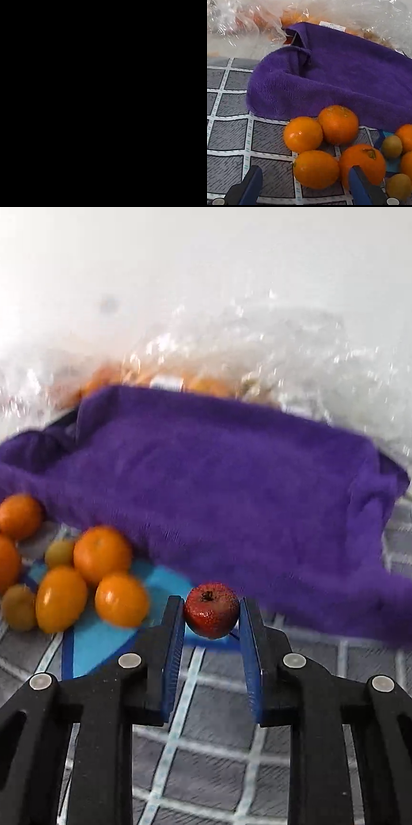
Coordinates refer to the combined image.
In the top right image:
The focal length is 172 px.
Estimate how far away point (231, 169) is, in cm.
12.7
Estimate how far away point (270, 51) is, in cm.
23.0
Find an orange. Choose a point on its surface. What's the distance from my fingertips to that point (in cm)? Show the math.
Where the fingertips would meet: pixel (305, 169), depth ≈ 13.1 cm
Orange: pixel (316, 168), depth ≈ 12.2 cm
Ahead = object depth - fingertip depth = 12.2 - 13.1 = -0.9 cm
Right of the fingertips ≈ 0.8 cm
Down from the fingertips ≈ -0.3 cm
Distance = √(ahead² + right² + down²) = √((-0.9)² + 0.8² + (-0.3)²) = 1.2 cm
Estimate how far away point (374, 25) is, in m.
0.358
